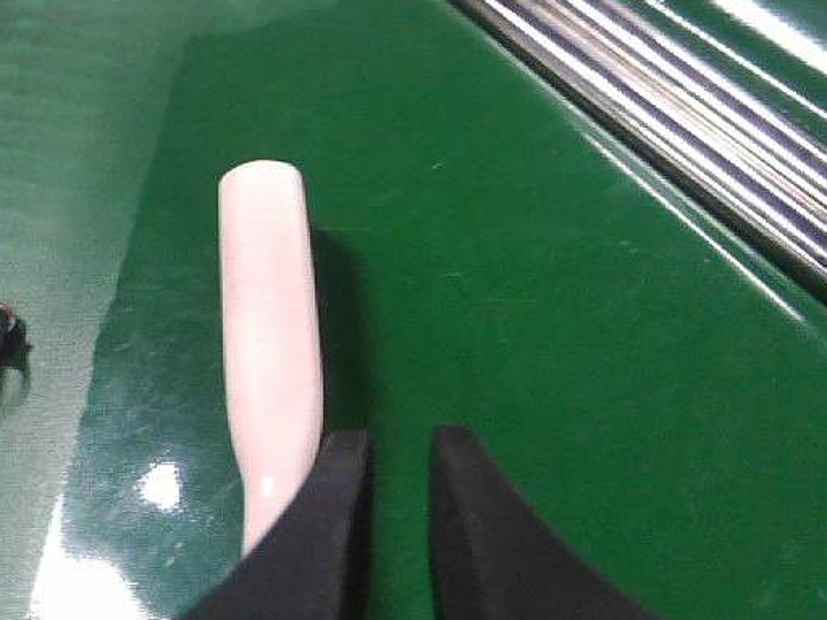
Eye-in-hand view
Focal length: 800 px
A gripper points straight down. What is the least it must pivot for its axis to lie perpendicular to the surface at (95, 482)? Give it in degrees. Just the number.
0

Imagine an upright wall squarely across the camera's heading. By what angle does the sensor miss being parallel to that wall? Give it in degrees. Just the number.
61

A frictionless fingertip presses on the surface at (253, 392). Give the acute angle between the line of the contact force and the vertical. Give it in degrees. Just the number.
13

